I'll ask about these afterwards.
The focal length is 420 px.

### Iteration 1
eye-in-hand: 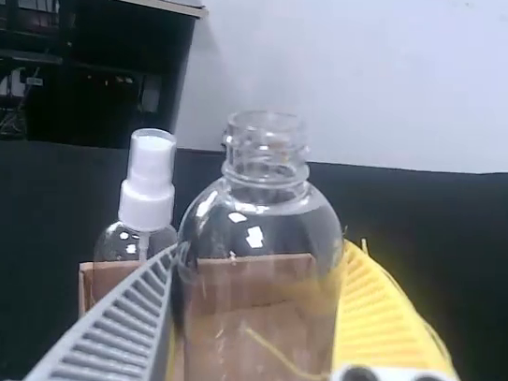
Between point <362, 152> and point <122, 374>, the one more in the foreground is point <122, 374>.
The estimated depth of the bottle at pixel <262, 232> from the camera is 10 cm.
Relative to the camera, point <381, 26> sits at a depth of 109 cm.

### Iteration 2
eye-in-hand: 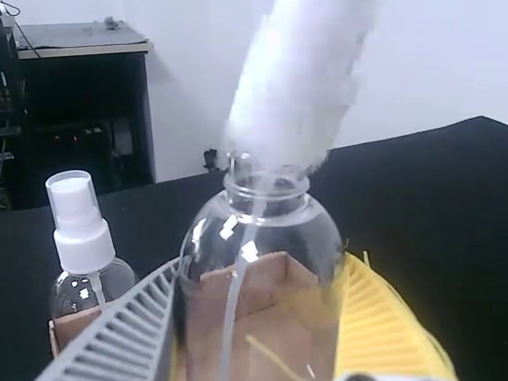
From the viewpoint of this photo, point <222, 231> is 10 cm away.
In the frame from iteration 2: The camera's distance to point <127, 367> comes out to 9 cm.

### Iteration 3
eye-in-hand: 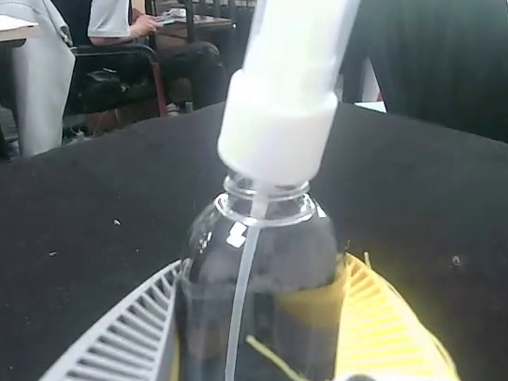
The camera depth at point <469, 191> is 35 cm.
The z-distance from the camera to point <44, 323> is 22 cm.

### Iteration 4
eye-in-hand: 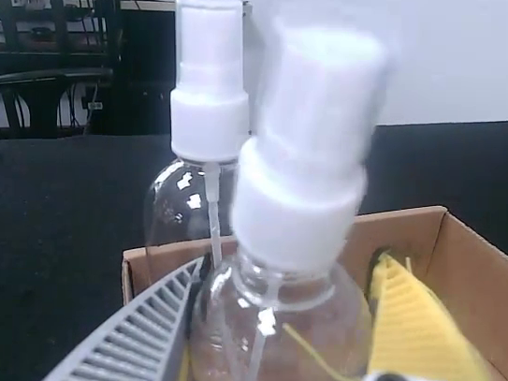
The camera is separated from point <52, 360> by 20 cm.
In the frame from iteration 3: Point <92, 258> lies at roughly 26 cm from the camera.
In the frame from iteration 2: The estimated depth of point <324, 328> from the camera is 10 cm.
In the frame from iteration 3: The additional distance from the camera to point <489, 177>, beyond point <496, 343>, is 16 cm.
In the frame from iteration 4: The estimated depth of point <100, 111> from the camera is 177 cm.
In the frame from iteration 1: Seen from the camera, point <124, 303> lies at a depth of 10 cm.
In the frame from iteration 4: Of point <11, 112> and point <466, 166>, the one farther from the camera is point <11, 112>.
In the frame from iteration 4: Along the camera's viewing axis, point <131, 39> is 167 cm out.
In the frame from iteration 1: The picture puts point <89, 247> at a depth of 36 cm.
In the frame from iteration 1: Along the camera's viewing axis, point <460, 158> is 90 cm out.
